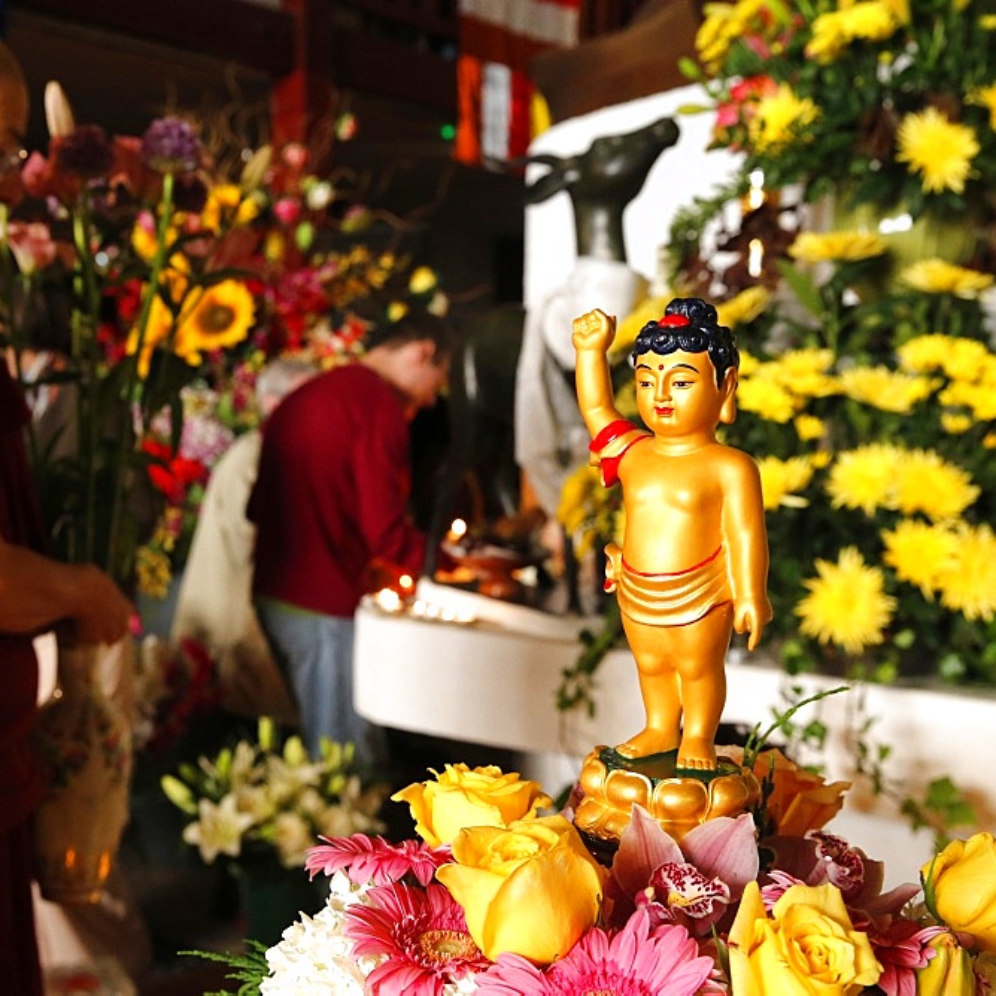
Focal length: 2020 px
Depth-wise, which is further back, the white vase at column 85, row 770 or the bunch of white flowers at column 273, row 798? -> The bunch of white flowers is farther.
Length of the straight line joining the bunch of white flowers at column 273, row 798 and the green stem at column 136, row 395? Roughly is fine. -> My estimate is 0.8 m.
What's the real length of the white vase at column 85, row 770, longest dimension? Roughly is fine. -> It's about 0.3 m long.
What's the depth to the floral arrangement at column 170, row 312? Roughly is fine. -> Close to 2.5 m.
